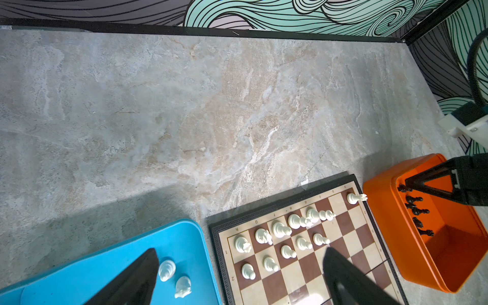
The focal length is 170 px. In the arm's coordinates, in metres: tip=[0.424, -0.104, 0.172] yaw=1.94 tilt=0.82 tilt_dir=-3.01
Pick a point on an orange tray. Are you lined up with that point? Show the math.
Orange tray: pixel (426, 263)
Going straight down, the gripper lands at: (211, 234)
Error right in the image ≈ 0.341 m
Error up in the image ≈ -0.048 m
Image right, in the arm's axes = (cos(yaw), sin(yaw)) = (cos(1.94), sin(1.94)) = (-0.361, 0.933)
Image up, in the arm's axes = (-sin(yaw), cos(yaw)) = (-0.933, -0.361)
Move = error right · image right + error up · image up = 0.341 · (-0.361, 0.933) + (-0.048) · (-0.933, -0.361) = (-0.078, 0.335) m
Goal = tip + move = (0.424, -0.104) + (-0.078, 0.335) = (0.346, 0.231) m
Distance to move = √((-0.078)² + 0.335²) = 0.344 m
Lined up (within 0.02 m)? 0.344 ≥ 0.02, so no
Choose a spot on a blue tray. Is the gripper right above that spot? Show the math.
Blue tray: pixel (72, 283)
Going straight down, the gripper lands at: (211, 234)
Error right in the image ≈ -0.149 m
Error up in the image ≈ -0.044 m
Image right, in the arm's axes = (cos(yaw), sin(yaw)) = (cos(1.94), sin(1.94)) = (-0.361, 0.933)
Image up, in the arm's axes = (-sin(yaw), cos(yaw)) = (-0.933, -0.361)
Move = error right · image right + error up · image up = -0.149 · (-0.361, 0.933) + (-0.044) · (-0.933, -0.361) = (0.095, -0.123) m
Goal = tip + move = (0.424, -0.104) + (0.095, -0.123) = (0.519, -0.227) m
Distance to move = √(0.095² + (-0.123)²) = 0.155 m
Lined up (within 0.02 m)? 0.155 ≥ 0.02, so no
